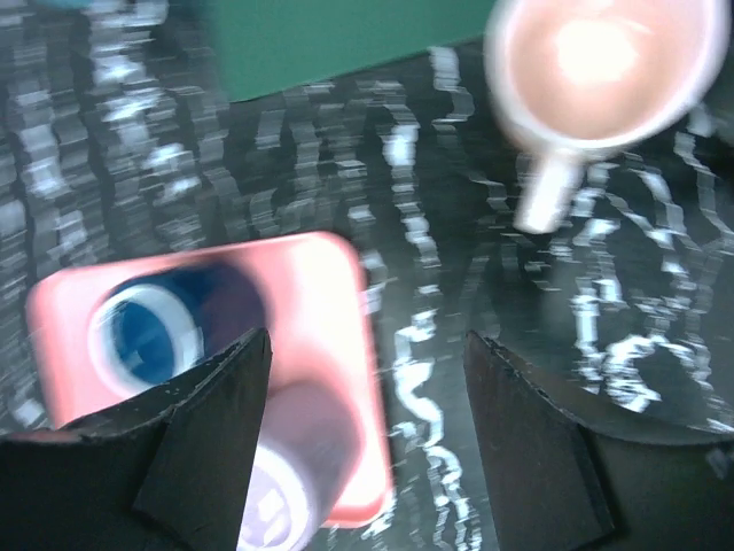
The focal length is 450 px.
the pale pink mug at 596,63 depth (from camera) (centimetres):
26.7
the lilac mug at 281,482 sideways distance from gripper (centimetres):
5.1 to the left
the pale pink mug at 596,63 lateral side relative to the gripper:
right
forward distance from fingertips along the tool axis to the blue mug at 143,327 (centimetres):
7.7
required lateral move for the blue mug at 143,327:
left
